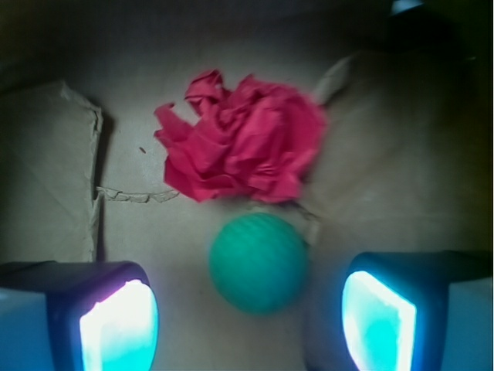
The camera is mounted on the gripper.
How far is the red tuft from me, looking through this camera (cm)?
Answer: Approximately 8.4 centimetres.
open gripper how much for the green ball (cm)?
Answer: Best guess: 3.6 centimetres.
From the red tuft at (x=243, y=148), how far is the green ball at (x=259, y=260) (cm)?
Answer: Approximately 3.9 centimetres.
